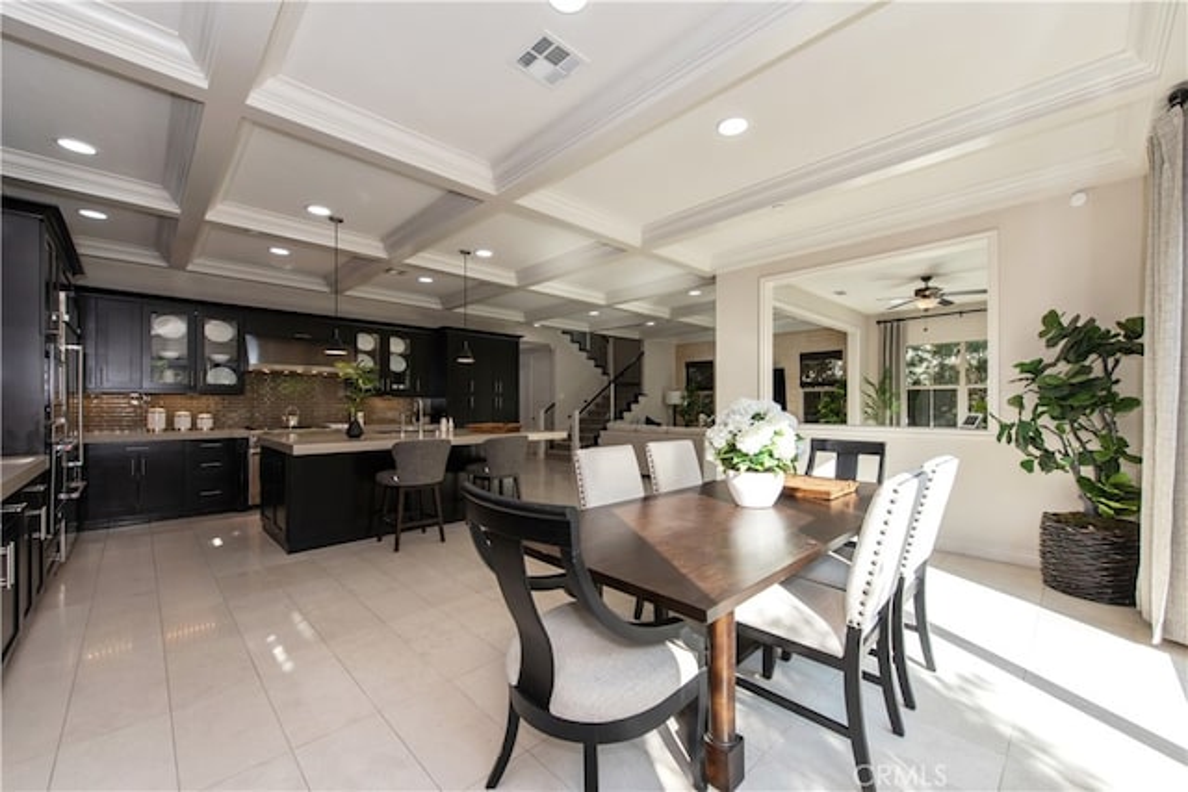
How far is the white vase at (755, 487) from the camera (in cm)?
228.1
